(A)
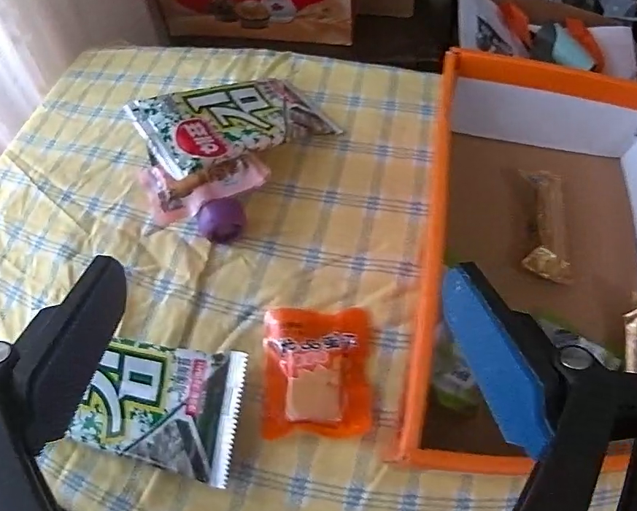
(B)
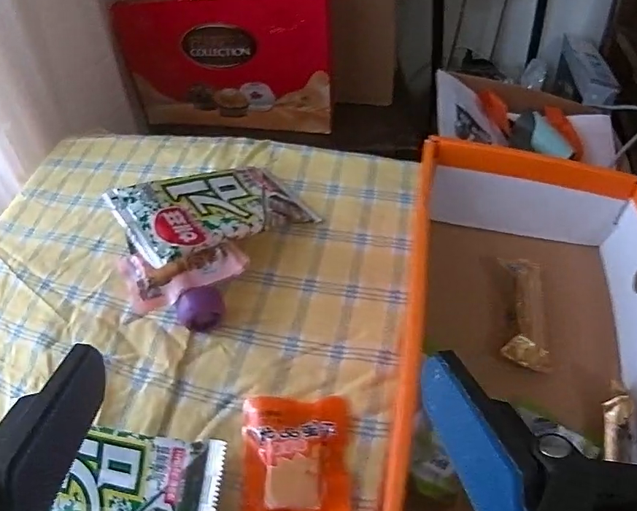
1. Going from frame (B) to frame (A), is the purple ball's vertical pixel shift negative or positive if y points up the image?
positive
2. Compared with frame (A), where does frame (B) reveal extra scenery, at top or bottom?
top
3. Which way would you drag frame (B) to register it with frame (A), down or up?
up
